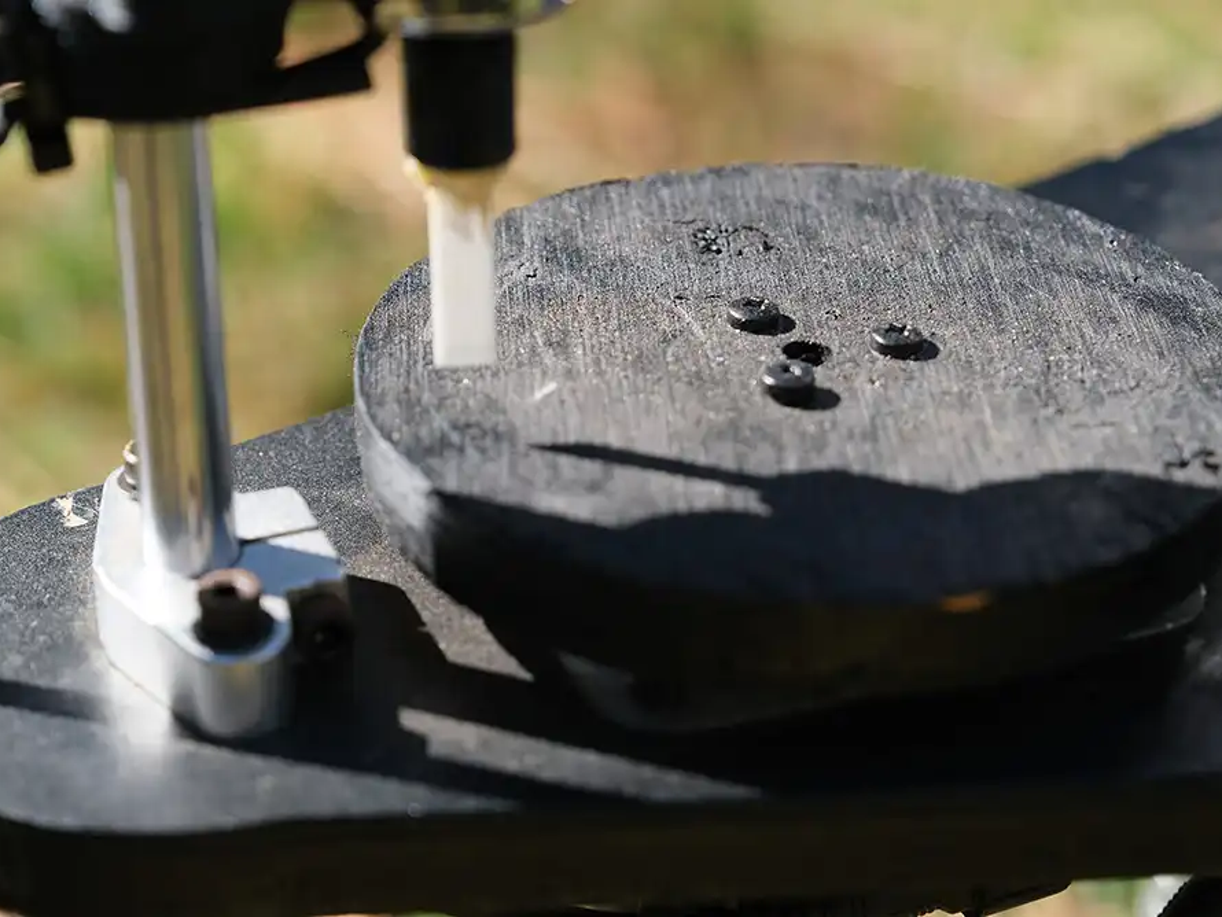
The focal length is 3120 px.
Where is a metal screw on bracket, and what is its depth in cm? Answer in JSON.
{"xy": [231, 611], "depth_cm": 42.1}
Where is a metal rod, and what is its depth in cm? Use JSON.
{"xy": [173, 345], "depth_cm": 42.5}
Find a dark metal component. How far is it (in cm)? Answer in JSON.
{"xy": [459, 98], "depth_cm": 40.6}
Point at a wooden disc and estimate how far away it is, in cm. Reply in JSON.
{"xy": [850, 482], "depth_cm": 43.2}
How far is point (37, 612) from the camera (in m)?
0.462
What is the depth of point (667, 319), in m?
0.471
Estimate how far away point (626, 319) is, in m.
0.471
